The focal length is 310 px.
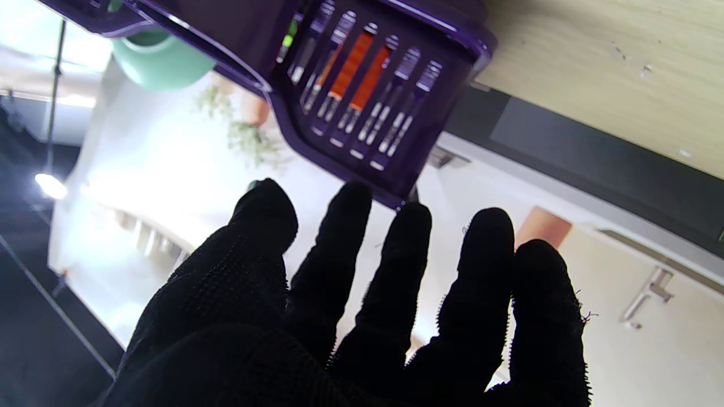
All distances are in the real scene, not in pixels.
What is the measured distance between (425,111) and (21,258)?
3.409 meters

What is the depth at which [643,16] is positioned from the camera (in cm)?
21.4

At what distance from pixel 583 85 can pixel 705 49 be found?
152 mm

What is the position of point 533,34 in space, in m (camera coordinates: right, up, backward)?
(0.184, 0.178, -0.312)

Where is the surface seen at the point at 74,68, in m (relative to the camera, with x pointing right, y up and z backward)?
(-1.886, 0.958, -2.069)

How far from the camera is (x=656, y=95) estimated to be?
30.3 cm

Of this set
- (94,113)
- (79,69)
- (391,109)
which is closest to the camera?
(391,109)

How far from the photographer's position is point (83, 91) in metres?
2.194

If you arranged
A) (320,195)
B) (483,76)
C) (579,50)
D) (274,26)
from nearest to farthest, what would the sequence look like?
(274,26) → (579,50) → (483,76) → (320,195)

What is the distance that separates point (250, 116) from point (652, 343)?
3.144ft

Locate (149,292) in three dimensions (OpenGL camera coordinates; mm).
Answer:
(-666, -271, -1010)

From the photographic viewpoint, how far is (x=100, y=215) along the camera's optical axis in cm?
103.7

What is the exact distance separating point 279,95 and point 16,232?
3.597m

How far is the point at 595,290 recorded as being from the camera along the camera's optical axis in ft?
1.704

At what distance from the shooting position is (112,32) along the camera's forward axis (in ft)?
0.892

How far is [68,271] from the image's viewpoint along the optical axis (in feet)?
3.679

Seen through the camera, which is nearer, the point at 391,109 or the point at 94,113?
the point at 391,109

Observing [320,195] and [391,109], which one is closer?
[391,109]

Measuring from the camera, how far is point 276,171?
0.856 m

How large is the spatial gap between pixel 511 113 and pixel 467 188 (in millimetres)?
164

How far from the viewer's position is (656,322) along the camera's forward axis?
1.574ft

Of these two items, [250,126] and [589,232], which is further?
[250,126]

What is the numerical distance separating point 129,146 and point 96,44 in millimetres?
1725
